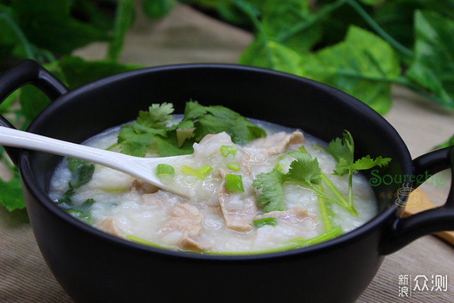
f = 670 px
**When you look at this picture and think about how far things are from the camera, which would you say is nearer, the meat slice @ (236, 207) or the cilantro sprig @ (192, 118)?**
meat slice

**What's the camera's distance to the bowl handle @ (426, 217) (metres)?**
0.264

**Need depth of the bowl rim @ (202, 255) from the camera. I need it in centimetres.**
24.4

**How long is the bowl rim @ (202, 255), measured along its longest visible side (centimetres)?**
15.4

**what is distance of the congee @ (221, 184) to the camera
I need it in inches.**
12.4

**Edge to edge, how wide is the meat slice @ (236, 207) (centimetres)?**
1.7

